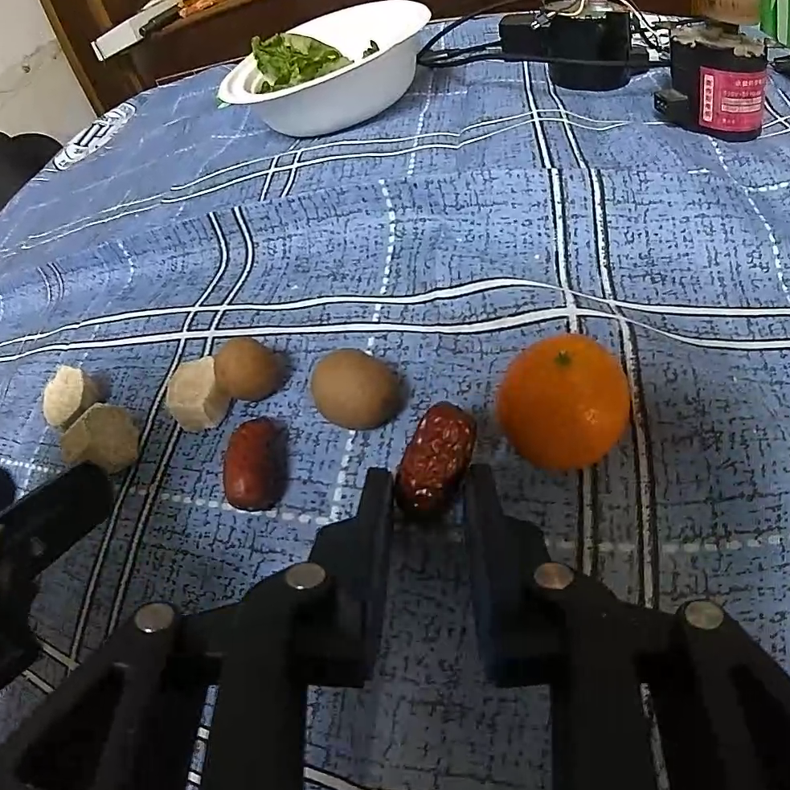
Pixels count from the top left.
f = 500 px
If you rotated the image a half turn, which side of the wrinkled date would the orange located at (x=563, y=399) be on, right or left?
[A] left [B] right
A
Measured horizontally, which is nearer the right border of the photo: the orange located at (x=563, y=399) or the wrinkled date?
[A] the orange [B] the wrinkled date
A
